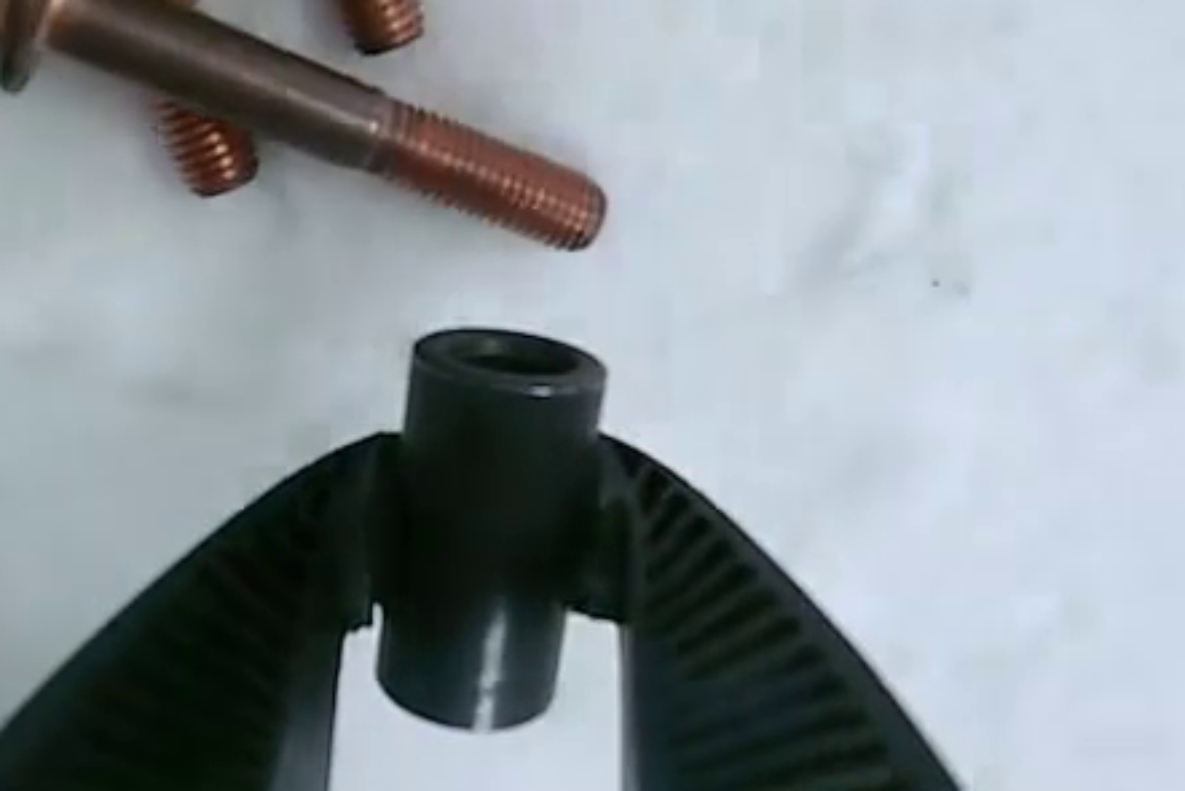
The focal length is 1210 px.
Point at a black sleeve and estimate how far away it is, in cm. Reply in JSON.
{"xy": [497, 459], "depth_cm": 11.7}
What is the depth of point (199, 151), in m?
0.144
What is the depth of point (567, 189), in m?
0.145
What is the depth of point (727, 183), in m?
0.151
